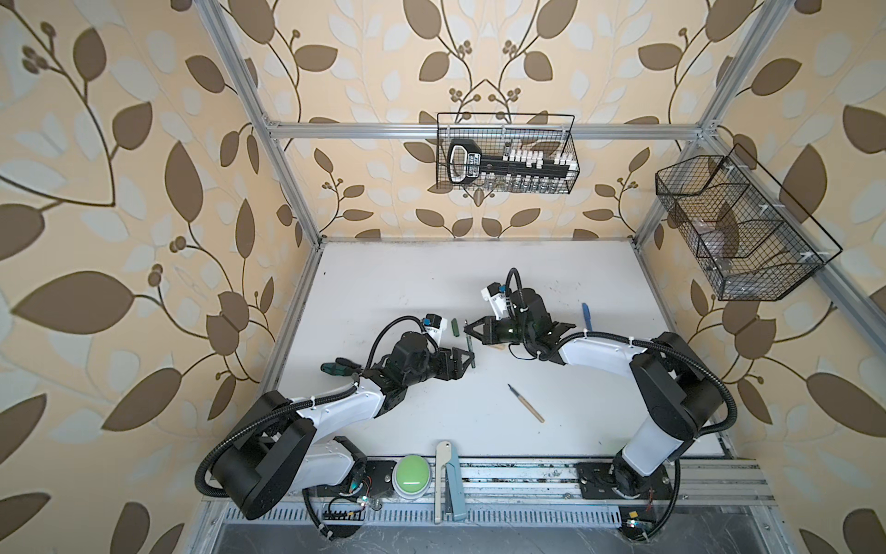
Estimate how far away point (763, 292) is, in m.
0.665
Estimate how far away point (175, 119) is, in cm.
67.1
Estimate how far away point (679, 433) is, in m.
0.471
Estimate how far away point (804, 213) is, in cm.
64.1
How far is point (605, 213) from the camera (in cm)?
117.2
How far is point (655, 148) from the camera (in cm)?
99.4
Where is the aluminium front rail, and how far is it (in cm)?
(490, 480), 75.9 cm
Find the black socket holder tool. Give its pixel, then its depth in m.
(466, 164), 0.852 m
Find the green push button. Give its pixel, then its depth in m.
(412, 473), 0.739 m
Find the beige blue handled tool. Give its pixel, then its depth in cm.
(445, 460), 74.6 cm
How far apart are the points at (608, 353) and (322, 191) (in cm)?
96.3
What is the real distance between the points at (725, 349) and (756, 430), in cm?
19.3
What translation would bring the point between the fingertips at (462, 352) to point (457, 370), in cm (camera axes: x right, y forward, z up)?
-1.3, -9.6, -1.8
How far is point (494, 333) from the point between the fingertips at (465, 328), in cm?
10.8
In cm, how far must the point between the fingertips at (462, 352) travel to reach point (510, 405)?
18.2
